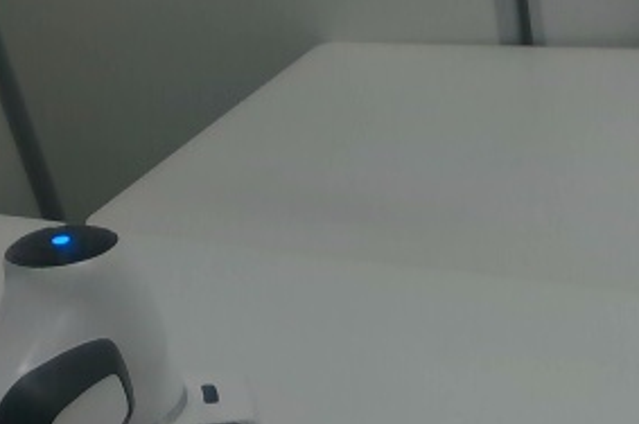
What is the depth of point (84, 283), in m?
0.835
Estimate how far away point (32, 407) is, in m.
0.797
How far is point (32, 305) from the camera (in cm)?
82.4
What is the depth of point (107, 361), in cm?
84.0
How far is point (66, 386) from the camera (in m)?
0.810
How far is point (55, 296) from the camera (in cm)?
82.7
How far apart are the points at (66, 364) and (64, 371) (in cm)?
0.6
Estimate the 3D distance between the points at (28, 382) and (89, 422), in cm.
4.7
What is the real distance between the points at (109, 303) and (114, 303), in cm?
0.4
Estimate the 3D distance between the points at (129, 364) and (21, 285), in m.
0.087
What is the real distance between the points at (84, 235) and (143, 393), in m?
0.111
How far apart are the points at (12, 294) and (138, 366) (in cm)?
9.5
